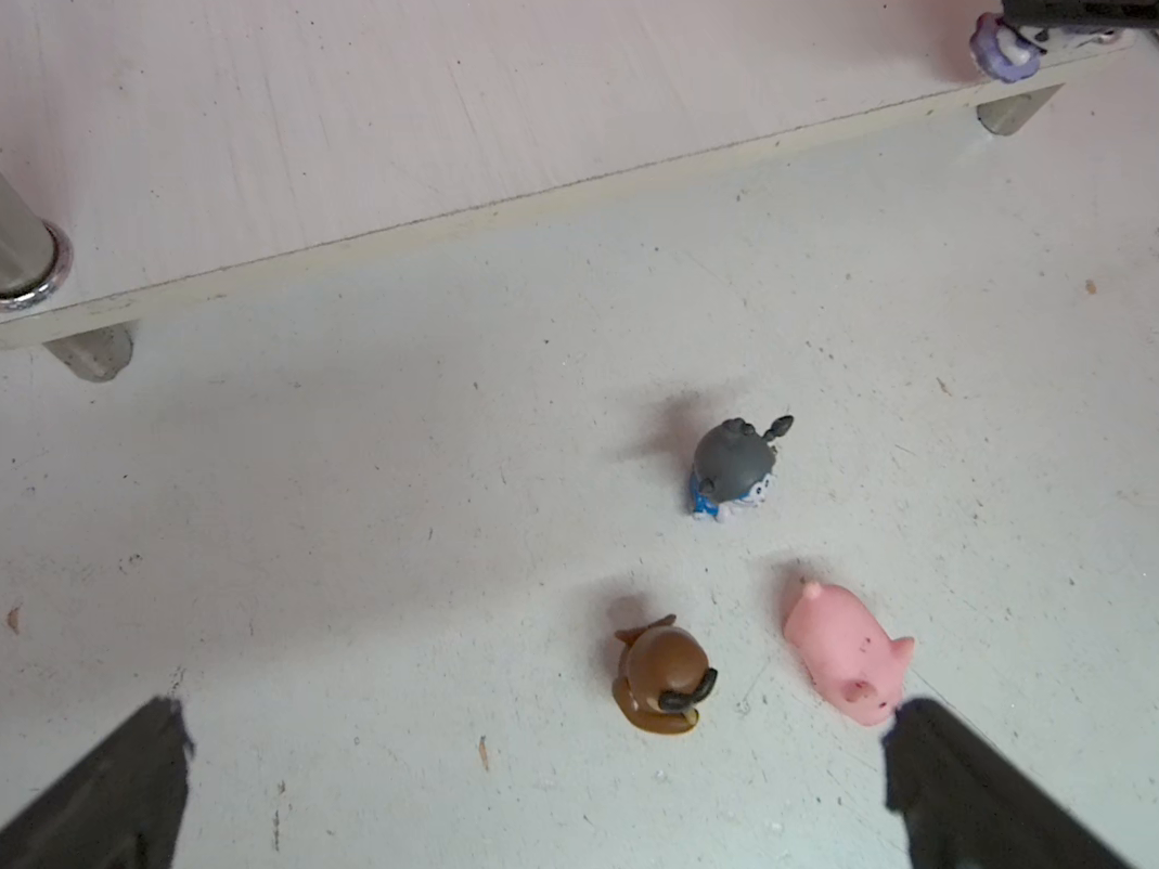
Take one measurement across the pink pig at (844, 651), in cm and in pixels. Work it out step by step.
Real size ≈ 3.1 cm
Endpoints: (818, 688), (871, 616)
Size in pixels = √((871 - 818)² + (688 - 616)²) = 89 px
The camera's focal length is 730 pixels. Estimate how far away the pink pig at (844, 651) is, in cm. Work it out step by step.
Distance = focal length · real size / size in pixels = 730 · 3.1 / 89 = 25.4 cm
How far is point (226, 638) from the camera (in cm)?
25.1
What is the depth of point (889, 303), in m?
0.346
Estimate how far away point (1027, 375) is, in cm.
34.1
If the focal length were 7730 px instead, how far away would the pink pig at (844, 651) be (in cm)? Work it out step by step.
Distance = focal length · real size / size in pixels = 7730 · 3.1 / 89 = 269.2 cm
